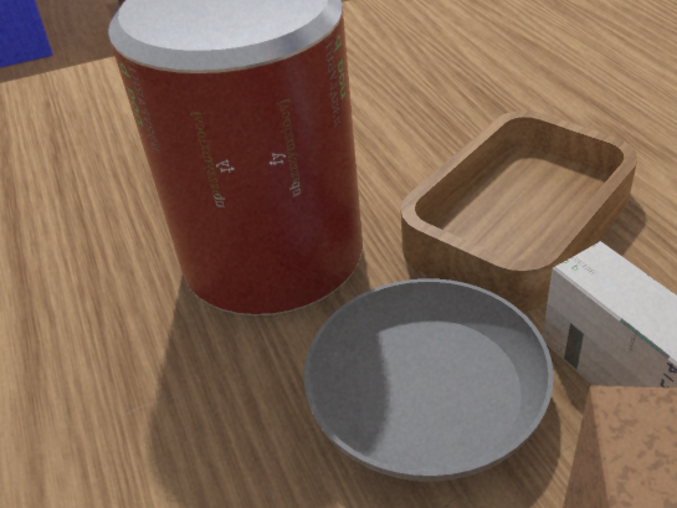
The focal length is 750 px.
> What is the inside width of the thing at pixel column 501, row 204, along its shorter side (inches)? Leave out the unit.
2.2
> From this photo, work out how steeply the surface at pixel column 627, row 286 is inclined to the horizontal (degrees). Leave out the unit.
0
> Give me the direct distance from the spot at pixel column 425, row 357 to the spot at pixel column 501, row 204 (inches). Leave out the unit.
3.5
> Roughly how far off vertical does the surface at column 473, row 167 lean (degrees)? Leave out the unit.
0
